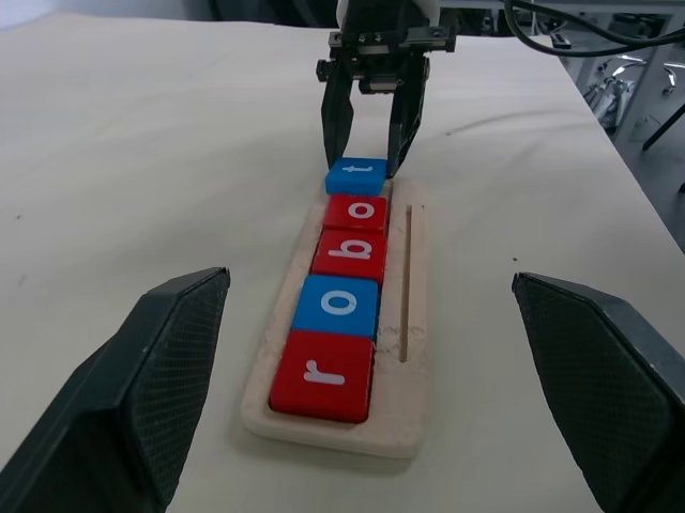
Quick one: depth of the spot at (191, 357) in cm? Answer in JSON.
Answer:
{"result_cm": 7.6}
Let me know how far beyond the spot at (411, 236) the spot at (285, 188) sits along the viewing direction. In cm, please. Answer in JSON.
Answer:
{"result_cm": 4.5}
What is the direct line distance between the spot at (351, 227) and the spot at (313, 362) in cm? Answer in JSON.
Answer:
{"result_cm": 8.4}
Let me know the depth of the spot at (351, 227). In cm, please. Answer in JSON.
Answer:
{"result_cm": 21.2}
Is the spot at (313, 362) farther from the camera than the spot at (276, 206), or is it the other way around? Answer in JSON.
Answer:
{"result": "spot at (276, 206)"}
Estimate the distance that separates the spot at (411, 236) and the spot at (285, 188). In cm, please. Answer in JSON.
Answer:
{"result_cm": 9.1}
Roughly how far is the spot at (191, 357) from the spot at (578, 130) in the actual scene in cm? Answer in JSON.
Answer:
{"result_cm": 37.9}
What's the range from the camera to the spot at (578, 130) in cm? Answer in JSON.
Answer:
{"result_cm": 35.2}
